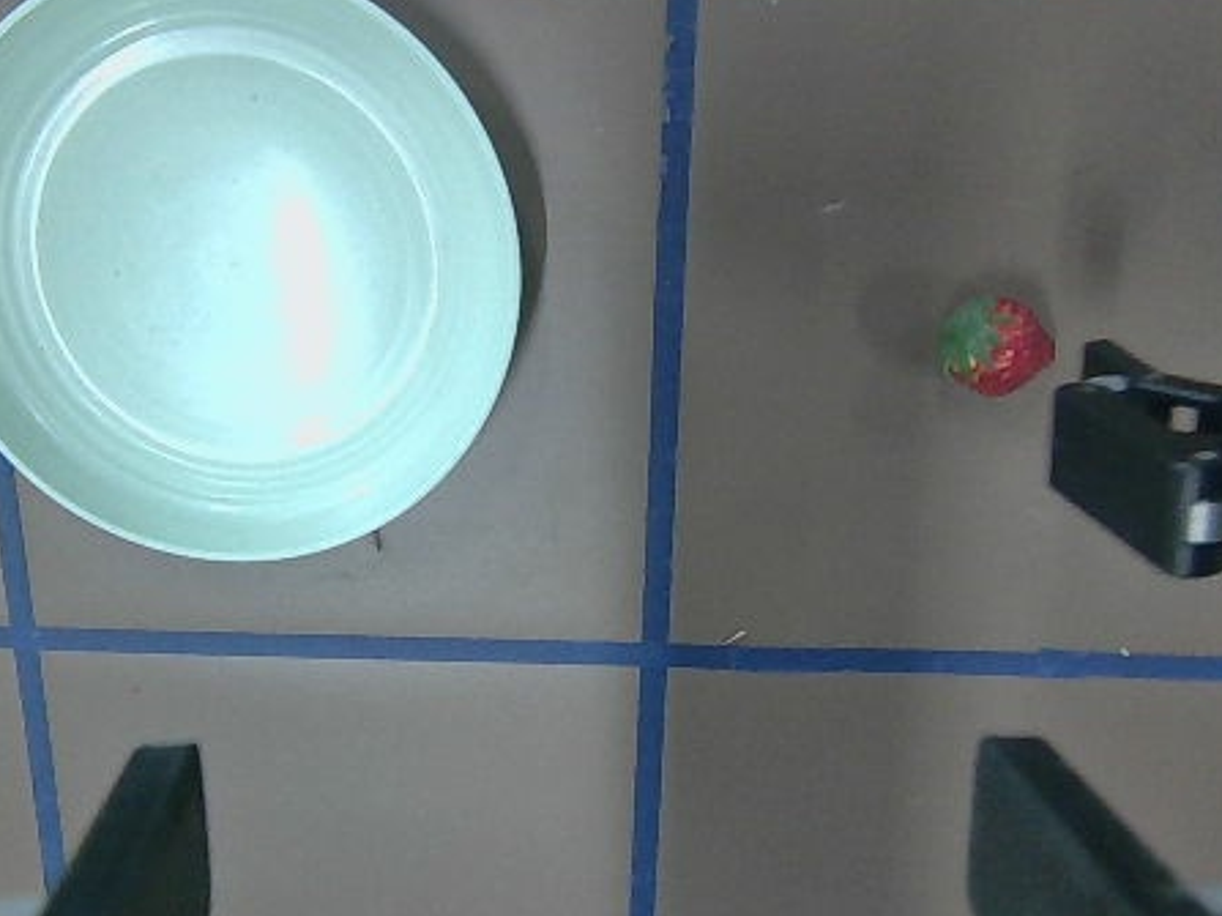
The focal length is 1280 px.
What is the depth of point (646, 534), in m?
0.455
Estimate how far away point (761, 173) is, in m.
0.413
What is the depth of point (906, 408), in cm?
43.3
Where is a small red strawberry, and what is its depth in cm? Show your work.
Position in the image: (999, 348)
Opposite edges: (949, 373), (1033, 317)
Span in pixels = sqrt((1033 - 949)^2 + (373 - 317)^2) = 101 px
Actual span ≈ 3.0 cm
Distance = focal length * actual span / span in pixels = 1280 * 3.0 / 101 = 38.0 cm
